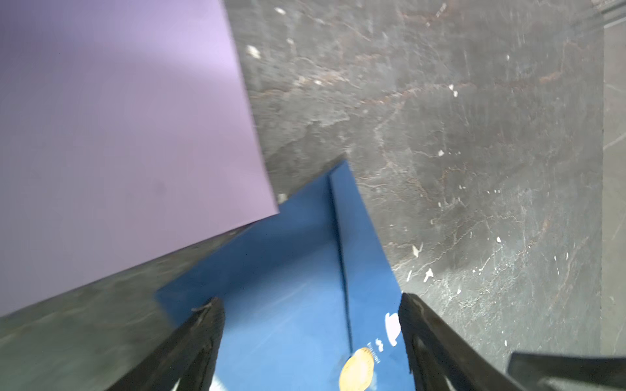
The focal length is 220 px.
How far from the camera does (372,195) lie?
0.142 metres

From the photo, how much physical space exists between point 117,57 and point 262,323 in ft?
0.402

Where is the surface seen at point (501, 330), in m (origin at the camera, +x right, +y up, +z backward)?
(0.193, -0.137, -0.224)

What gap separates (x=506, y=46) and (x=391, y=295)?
0.264 meters

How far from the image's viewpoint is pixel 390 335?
0.493 ft

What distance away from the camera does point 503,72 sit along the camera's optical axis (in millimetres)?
223

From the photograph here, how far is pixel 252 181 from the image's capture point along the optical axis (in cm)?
10.7

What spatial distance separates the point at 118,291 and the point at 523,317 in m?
0.368

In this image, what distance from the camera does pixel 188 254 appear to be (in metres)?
0.094

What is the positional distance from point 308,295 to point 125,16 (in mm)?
141

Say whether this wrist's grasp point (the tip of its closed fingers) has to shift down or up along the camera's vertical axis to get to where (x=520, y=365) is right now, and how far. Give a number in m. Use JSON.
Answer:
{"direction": "down", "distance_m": 0.039}

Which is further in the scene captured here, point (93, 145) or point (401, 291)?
point (401, 291)

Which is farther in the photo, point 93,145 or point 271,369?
point 271,369

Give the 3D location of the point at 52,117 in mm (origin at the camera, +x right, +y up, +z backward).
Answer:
(-89, 22, -75)

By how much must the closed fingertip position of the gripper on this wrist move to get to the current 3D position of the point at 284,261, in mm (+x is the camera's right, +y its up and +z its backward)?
(-15, 14, -19)

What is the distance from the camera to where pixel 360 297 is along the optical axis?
0.453 ft

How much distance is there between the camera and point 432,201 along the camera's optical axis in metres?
0.171

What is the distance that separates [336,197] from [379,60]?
90 millimetres

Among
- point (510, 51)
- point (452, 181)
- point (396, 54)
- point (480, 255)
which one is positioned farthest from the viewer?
point (510, 51)

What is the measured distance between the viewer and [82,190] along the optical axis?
7.8cm

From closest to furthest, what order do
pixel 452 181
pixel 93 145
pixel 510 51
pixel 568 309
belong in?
pixel 93 145 → pixel 452 181 → pixel 510 51 → pixel 568 309

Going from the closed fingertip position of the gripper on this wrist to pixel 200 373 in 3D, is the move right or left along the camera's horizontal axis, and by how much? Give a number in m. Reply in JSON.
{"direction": "left", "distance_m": 0.041}

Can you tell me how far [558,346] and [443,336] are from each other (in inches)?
15.83

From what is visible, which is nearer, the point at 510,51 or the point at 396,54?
the point at 396,54

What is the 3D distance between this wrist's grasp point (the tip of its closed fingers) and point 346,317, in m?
0.049

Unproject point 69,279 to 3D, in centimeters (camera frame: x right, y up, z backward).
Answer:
(-8.5, -3.1, -7.7)

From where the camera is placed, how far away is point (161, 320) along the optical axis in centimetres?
9.0
